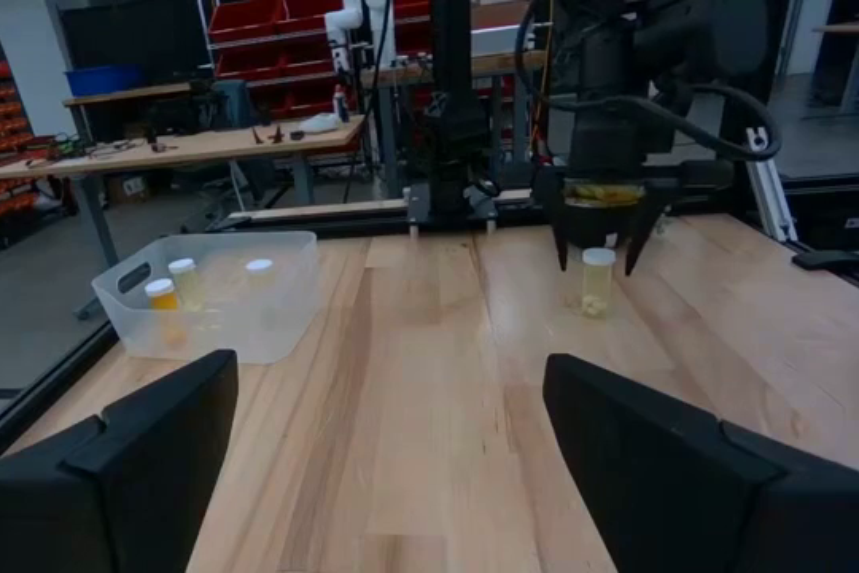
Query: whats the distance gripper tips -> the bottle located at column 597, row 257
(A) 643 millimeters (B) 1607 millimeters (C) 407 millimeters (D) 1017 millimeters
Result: C
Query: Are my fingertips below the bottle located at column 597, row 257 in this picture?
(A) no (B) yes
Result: B
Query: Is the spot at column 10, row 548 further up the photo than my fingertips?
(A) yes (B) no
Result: B
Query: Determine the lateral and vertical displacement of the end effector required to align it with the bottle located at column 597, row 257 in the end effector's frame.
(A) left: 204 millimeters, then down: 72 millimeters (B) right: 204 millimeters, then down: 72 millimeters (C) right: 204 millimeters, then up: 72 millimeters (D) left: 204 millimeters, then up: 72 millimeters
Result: B
